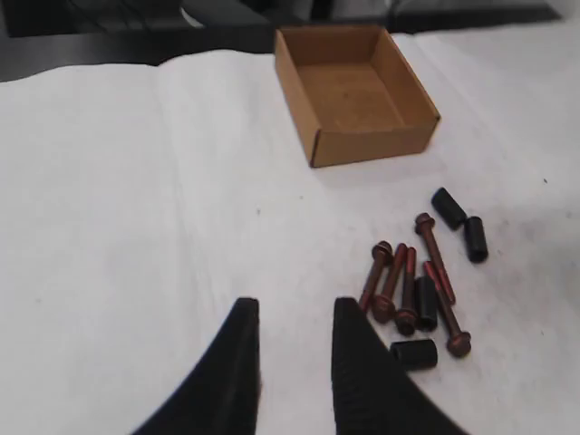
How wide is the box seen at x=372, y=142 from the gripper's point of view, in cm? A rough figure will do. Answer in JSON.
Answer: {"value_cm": 14}
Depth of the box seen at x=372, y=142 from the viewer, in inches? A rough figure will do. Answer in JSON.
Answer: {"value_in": 17}
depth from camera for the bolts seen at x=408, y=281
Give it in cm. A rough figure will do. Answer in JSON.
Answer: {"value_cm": 34}
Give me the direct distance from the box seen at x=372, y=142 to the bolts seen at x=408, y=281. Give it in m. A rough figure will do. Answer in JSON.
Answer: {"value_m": 0.14}
